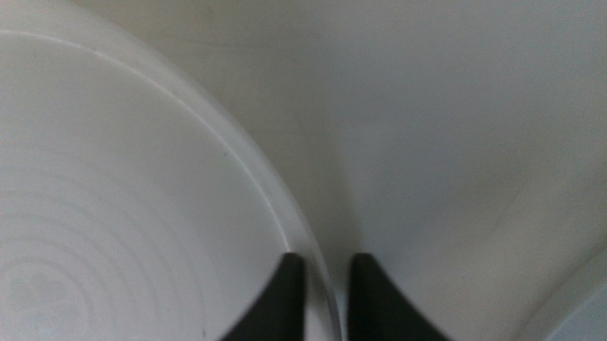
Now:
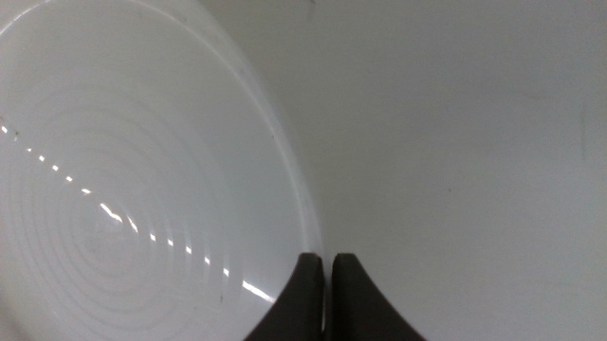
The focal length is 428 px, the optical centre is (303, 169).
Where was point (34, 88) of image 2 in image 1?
out of view
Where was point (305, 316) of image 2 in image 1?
on the gripper
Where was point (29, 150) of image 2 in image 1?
out of view
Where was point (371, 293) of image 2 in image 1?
on the gripper
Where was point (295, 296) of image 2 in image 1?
on the gripper
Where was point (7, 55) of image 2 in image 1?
out of view
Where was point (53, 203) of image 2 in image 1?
out of view
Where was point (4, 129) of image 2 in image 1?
out of view
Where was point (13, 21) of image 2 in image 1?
out of view
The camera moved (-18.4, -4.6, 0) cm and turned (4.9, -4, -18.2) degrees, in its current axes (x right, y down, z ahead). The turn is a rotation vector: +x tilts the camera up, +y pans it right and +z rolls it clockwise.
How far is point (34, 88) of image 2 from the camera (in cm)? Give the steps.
Match in image 1: out of view, so can't triangulate
Depth ≈ 14.6 cm
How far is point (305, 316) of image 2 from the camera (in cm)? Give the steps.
Match in image 1: it moves with the camera, so can't triangulate
Depth ≈ 8.2 cm
